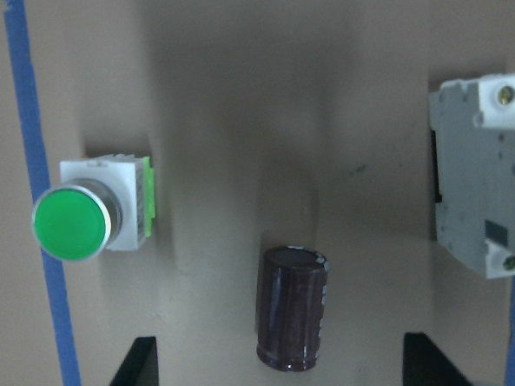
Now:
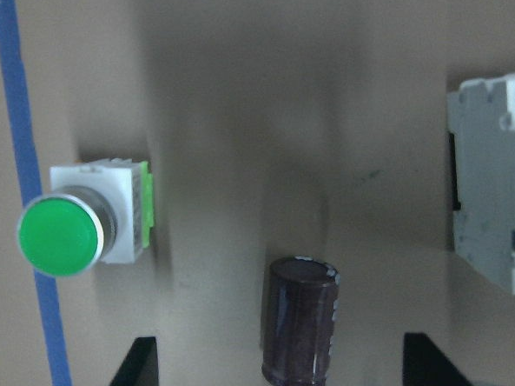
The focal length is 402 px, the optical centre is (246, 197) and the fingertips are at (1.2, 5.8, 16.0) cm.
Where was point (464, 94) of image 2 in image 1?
[443, 94]
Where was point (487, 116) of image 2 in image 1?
[463, 115]
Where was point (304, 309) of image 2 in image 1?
[295, 293]
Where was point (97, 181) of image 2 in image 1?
[104, 174]
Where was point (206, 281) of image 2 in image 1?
[204, 268]
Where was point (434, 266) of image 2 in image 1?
[418, 255]
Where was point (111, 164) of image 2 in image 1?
[116, 159]
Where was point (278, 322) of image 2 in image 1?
[271, 306]
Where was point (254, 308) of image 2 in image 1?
[249, 294]
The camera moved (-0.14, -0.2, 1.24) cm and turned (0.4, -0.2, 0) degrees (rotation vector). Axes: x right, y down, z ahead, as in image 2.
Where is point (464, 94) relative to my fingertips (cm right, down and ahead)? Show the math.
Same point in image 1: (443, 94)
Lens distortion: small
Without the rotation = (443, 94) rotated by (-0.4, 0.2, 0) degrees = (444, 97)
Disparity in x = 444 - 464 = -20 px
Pixels from centre = 444 - 246 = 198 px
Depth = (focal length × move right - pixels from centre × move ahead) / disparity = (402 × (-0.14) - 198 × 1.24) / (-20) = (-56.28 - 245.52) / (-20) = -301.8 / (-20) = 15.1 cm
Right of the camera = (x - centre x) × depth / focal length = (464 - 246) × 15.1 / 402 = 8.2 cm
Down from the camera = (y - centre y) × depth / focal length = (94 - 197) × 15.1 / 402 = -3.9 cm
Offset = (right, down, depth) - fingertips = (8.2, -3.9, 15.1) - (1.2, 5.8, 16.0) = (7.0, -9.7, -0.9) cm
Would closing now pinch that exact spot? no
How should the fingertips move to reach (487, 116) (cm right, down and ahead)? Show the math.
Same point in image 1: (463, 115)
Lens distortion: small
Without the rotation = (463, 115) rotated by (-0.4, 0.2, 0) degrees = (465, 118)
Disparity in x = 465 - 487 = -22 px
Pixels from centre = 465 - 246 = 219 px
Depth = (focal length × move right - pixels from centre × move ahead) / disparity = (402 × (-0.14) - 219 × 1.24) / (-22) = (-56.28 - 271.56) / (-22) = -327.84 / (-22) = 14.9 cm
Right of the camera = (x - centre x) × depth / focal length = (487 - 246) × 14.9 / 402 = 8.9 cm
Down from the camera = (y - centre y) × depth / focal length = (116 - 197) × 14.9 / 402 = -3.0 cm
Offset = (right, down, depth) - fingertips = (8.9, -3.0, 14.9) - (1.2, 5.8, 16.0) = (7.7, -8.8, -1.1) cm
Would closing now pinch that exact spot? no
